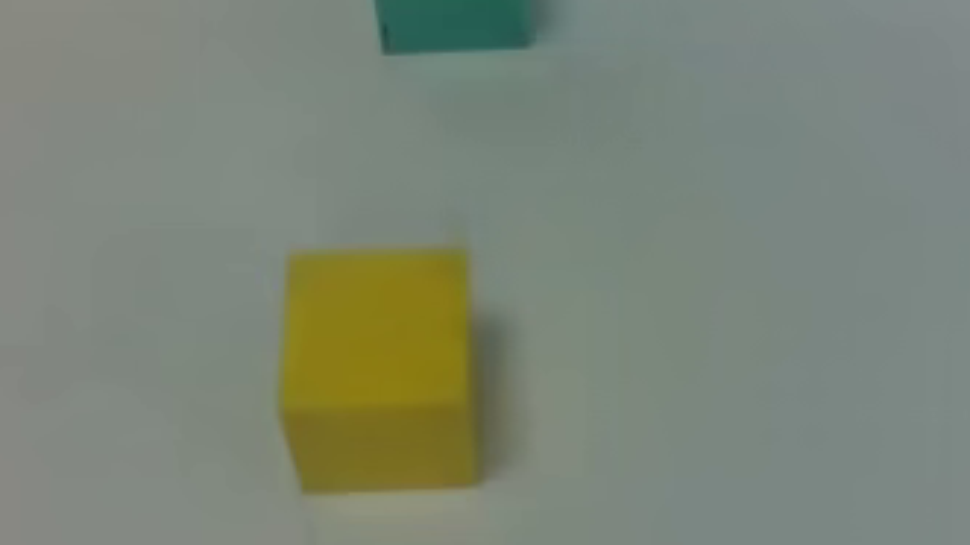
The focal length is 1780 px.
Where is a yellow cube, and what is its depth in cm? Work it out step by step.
Position in the image: (376, 332)
Edge pixels: (369, 253), (380, 490)
Size in pixels = sqrt((380 - 369)^2 + (490 - 253)^2) = 237 px
Actual size ≈ 5.2 cm
Depth = focal length * actual size / size in pixels = 1780 * 5.2 / 237 = 39.1 cm
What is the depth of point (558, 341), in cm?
41.5
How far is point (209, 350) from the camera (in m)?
0.414
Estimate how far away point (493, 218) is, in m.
0.437
